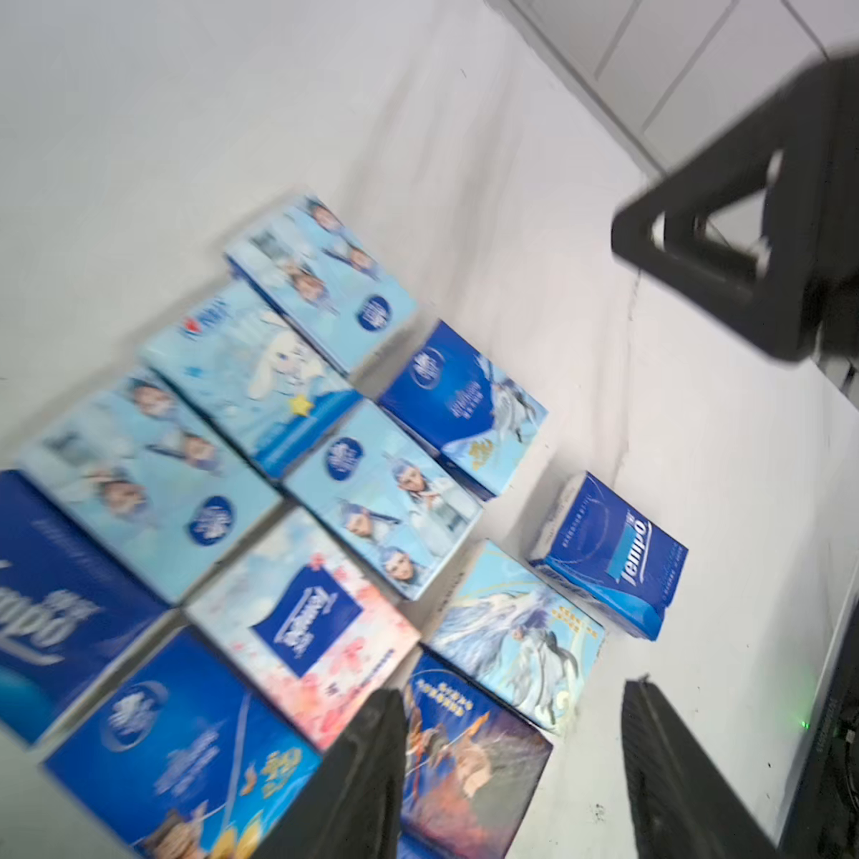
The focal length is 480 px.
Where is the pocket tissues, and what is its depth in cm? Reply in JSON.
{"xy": [310, 483], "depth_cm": 19.1}
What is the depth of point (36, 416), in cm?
18.3
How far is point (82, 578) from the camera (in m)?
0.16
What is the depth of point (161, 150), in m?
0.22
